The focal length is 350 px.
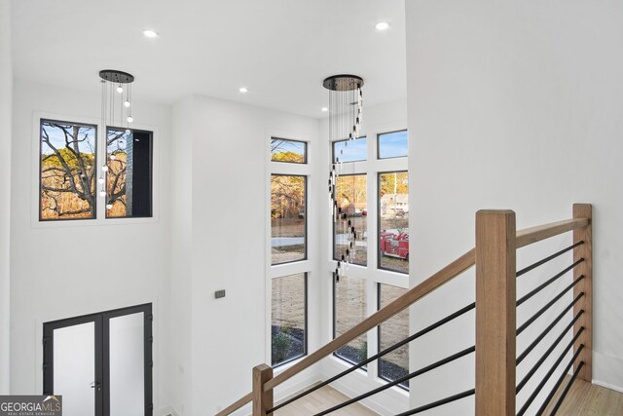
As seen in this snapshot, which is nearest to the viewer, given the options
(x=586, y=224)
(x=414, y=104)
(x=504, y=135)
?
(x=586, y=224)

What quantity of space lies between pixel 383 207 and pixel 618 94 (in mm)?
4096

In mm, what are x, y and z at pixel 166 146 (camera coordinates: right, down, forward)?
(-2154, -914, 5234)

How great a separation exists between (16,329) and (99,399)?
140 cm

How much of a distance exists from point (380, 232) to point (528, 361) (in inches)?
152

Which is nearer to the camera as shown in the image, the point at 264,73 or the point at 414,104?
the point at 414,104

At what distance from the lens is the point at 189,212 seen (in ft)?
15.6

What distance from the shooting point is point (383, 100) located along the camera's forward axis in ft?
17.0

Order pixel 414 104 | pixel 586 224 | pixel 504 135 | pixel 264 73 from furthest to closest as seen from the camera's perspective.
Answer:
pixel 264 73 → pixel 414 104 → pixel 504 135 → pixel 586 224

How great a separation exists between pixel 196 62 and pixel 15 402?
3941 mm

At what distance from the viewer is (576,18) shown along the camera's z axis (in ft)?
5.21

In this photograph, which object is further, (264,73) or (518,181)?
(264,73)

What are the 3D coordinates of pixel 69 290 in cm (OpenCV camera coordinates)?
(-304, 104, 441)

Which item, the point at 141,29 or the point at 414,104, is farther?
the point at 141,29

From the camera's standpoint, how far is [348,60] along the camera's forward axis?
359cm

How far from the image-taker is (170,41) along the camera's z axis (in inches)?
123

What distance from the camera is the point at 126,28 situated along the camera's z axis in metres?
2.91

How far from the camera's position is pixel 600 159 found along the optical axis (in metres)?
1.54

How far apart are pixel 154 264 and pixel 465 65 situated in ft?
15.5

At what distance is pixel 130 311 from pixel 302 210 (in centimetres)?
306

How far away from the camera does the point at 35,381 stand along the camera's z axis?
419cm

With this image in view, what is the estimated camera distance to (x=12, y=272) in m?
4.02

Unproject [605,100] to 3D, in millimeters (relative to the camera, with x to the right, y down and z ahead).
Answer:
(1271, -462, 1516)
